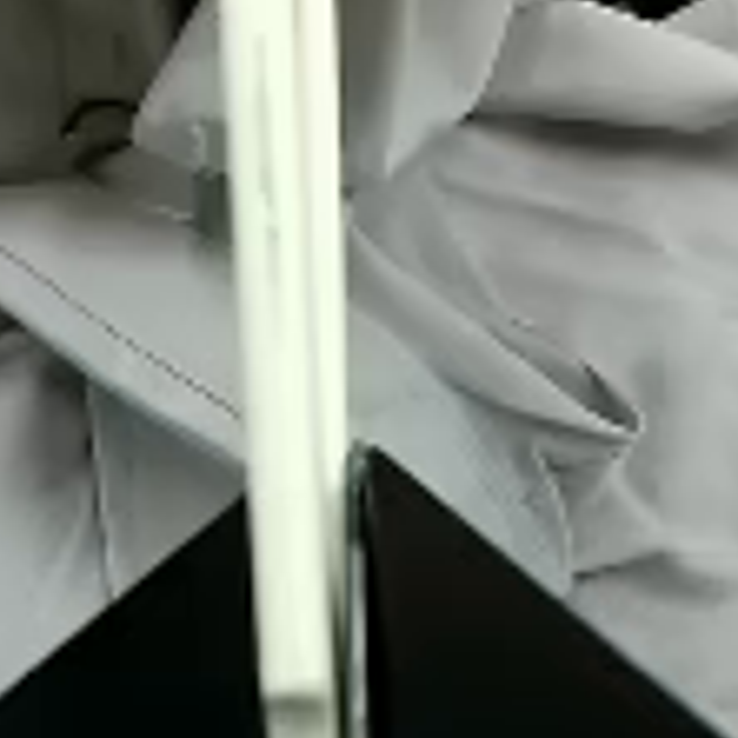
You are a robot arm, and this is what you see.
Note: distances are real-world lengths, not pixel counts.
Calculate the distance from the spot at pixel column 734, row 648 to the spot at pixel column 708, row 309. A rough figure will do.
8 cm.
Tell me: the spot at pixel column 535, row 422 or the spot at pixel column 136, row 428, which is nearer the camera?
The spot at pixel column 136, row 428.
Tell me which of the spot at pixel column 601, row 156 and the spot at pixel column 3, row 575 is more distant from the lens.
The spot at pixel column 601, row 156.
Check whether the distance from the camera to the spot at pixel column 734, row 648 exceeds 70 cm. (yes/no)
No.
